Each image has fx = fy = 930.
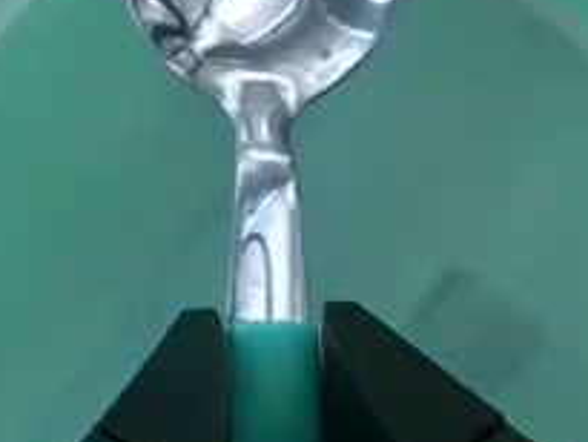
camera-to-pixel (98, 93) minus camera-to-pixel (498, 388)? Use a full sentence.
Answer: The front-to-back separation from pixel (498, 388) back to pixel (98, 93) is 0.029 m.
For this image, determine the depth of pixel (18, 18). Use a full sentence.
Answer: The depth of pixel (18, 18) is 0.227 m.
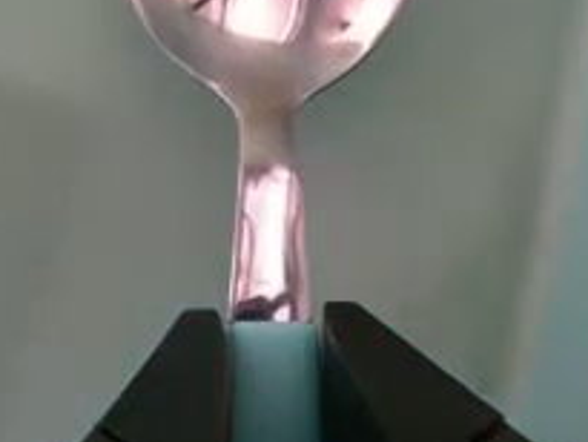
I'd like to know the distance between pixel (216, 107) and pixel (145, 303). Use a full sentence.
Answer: Measured in 3D, the distance from pixel (216, 107) to pixel (145, 303) is 0.029 m.
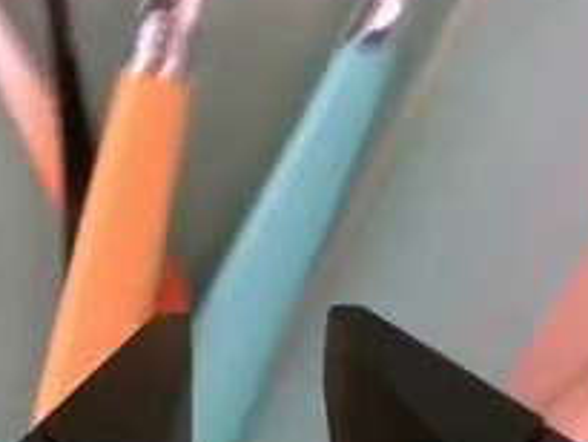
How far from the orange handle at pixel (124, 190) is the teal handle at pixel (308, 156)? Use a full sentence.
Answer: In the real scene, the teal handle at pixel (308, 156) and the orange handle at pixel (124, 190) are separated by 0.036 m, point to point.
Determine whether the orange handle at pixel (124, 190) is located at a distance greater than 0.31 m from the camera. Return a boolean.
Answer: False
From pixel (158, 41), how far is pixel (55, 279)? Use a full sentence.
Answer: The Euclidean distance from pixel (158, 41) to pixel (55, 279) measures 0.052 m.
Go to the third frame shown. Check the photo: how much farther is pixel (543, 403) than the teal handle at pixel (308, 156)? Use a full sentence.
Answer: The depth of pixel (543, 403) exceeds that of the teal handle at pixel (308, 156) by 0.035 m.
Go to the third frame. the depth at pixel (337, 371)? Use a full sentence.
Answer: Pixel (337, 371) appears at a camera distance of 0.100 m.
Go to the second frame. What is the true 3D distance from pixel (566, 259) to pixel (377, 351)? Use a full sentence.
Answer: The actual distance between pixel (566, 259) and pixel (377, 351) is close to 0.047 m.
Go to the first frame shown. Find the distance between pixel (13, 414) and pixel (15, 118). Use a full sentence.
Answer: Pixel (13, 414) and pixel (15, 118) are 0.071 m apart.
